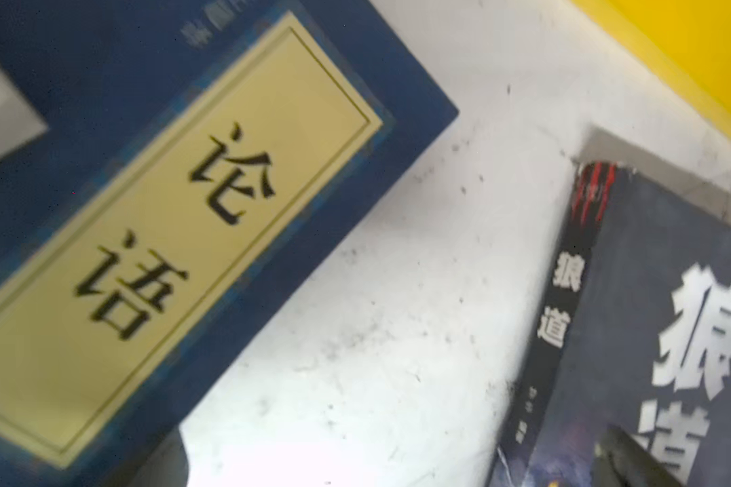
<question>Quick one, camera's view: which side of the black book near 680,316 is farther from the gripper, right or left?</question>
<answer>Right.</answer>
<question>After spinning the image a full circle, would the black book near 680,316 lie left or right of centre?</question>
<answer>Right.</answer>
